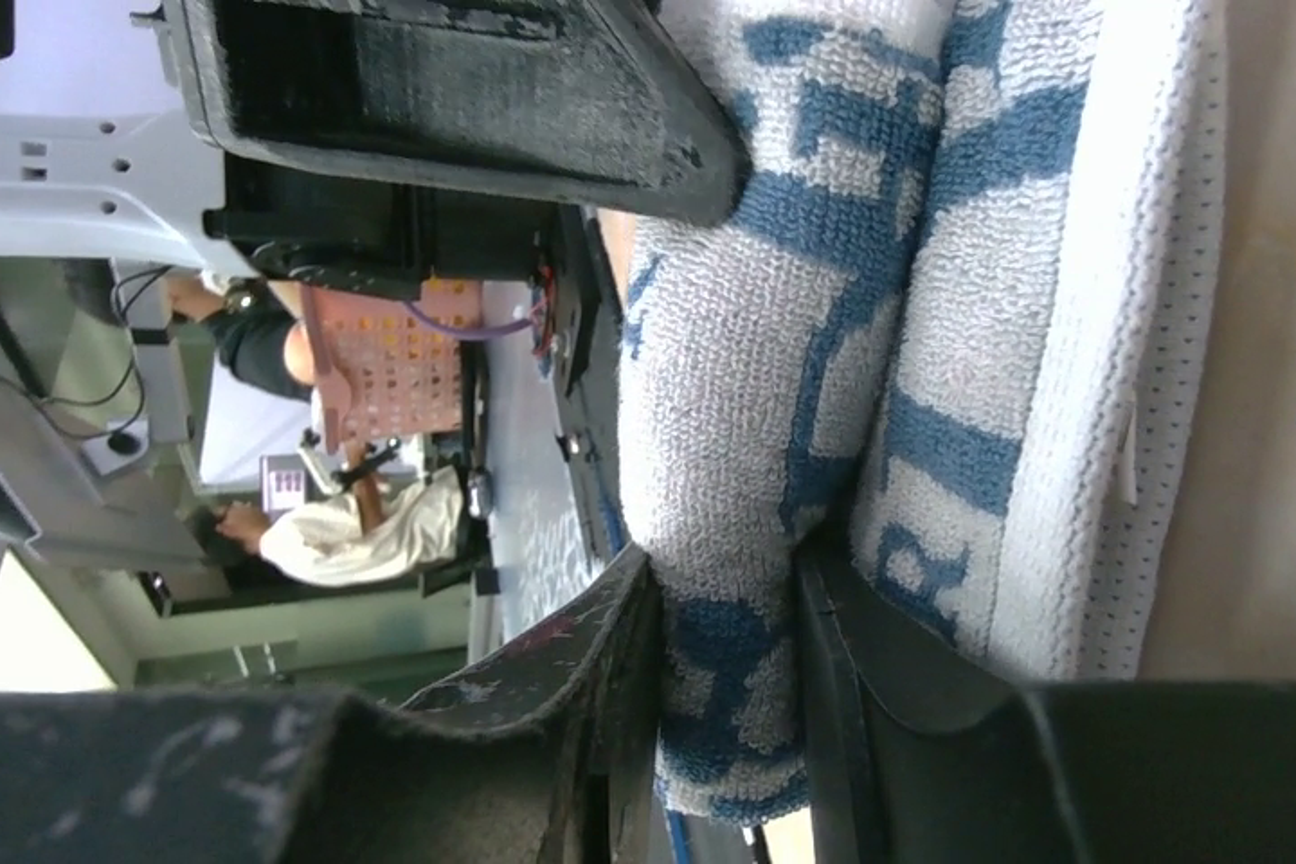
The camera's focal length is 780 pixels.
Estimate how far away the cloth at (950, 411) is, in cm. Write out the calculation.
Real size ~ 7.8 cm
Opposite edges: (621, 411), (1190, 411)
Apparent size = 1190 - 621 = 569 px
Depth = focal length * real size / apparent size = 780 * 7.8 / 569 = 10.7 cm
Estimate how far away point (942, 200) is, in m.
0.103
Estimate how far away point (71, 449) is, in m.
0.714
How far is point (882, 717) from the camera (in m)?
0.068
